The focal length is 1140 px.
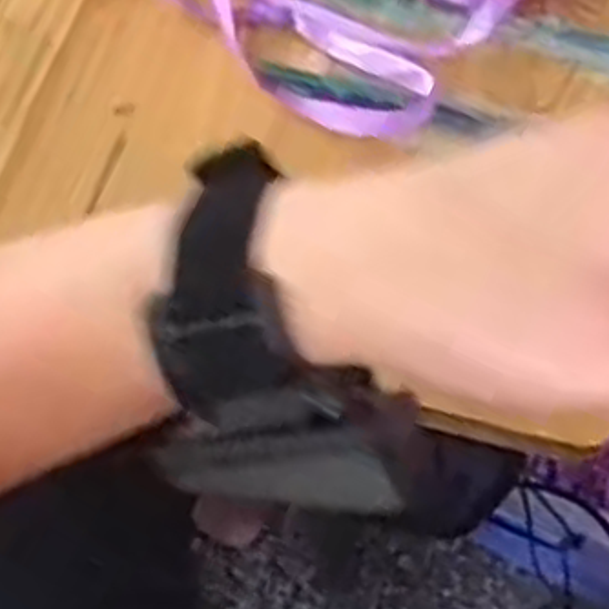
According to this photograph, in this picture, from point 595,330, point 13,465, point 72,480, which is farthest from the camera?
point 72,480

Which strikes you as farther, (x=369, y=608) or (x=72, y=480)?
(x=369, y=608)

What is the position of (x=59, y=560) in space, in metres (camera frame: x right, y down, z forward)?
(-0.139, 0.146, 0.647)

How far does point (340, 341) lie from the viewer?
266mm

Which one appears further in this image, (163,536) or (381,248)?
(163,536)

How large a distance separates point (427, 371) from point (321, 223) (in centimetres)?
4.3

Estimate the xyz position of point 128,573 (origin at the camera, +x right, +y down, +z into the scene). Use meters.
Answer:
(-0.103, 0.157, 0.664)

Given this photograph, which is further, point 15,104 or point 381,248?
point 15,104

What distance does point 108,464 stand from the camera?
0.66m

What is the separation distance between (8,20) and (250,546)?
704 mm

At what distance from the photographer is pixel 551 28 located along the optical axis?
45.4cm

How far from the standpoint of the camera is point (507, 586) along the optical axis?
1070mm

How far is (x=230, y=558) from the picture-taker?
1.08 meters

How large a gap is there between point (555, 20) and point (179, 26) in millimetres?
149

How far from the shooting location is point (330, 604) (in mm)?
1075

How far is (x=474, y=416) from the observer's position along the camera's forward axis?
14.46 inches

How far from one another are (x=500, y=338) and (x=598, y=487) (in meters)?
0.71

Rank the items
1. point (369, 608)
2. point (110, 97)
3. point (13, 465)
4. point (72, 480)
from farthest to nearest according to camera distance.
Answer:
1. point (369, 608)
2. point (72, 480)
3. point (110, 97)
4. point (13, 465)

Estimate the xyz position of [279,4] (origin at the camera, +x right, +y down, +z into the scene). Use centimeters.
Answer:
(-1.0, -11.9, 45.6)

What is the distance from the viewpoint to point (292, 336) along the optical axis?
0.875 feet

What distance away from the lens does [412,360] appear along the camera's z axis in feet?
0.86

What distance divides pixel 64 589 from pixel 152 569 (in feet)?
0.17
